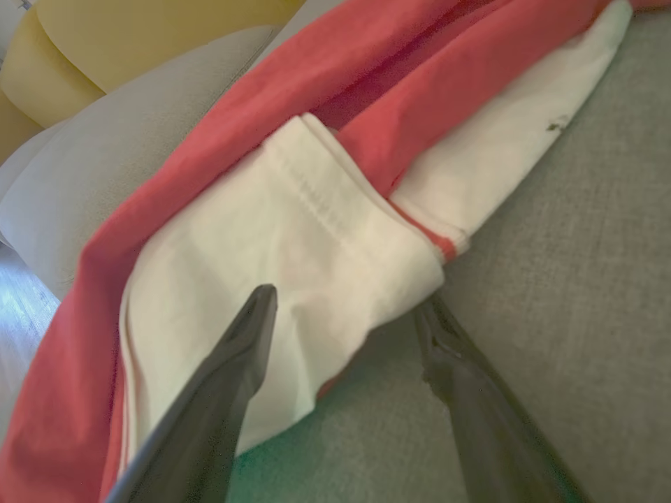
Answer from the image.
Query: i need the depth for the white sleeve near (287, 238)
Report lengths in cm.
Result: The white sleeve near (287, 238) has a depth from the camera of 10.8 cm.
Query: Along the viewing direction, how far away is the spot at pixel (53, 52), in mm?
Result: The camera sees the spot at pixel (53, 52) at a depth of 1197 mm.
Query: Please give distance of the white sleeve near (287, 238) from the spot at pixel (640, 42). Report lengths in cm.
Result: Taking depth into account, the white sleeve near (287, 238) and the spot at pixel (640, 42) are 14.4 cm apart.
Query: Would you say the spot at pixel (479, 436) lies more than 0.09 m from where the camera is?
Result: Nope.
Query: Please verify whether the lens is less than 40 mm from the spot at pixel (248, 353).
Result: Nope.
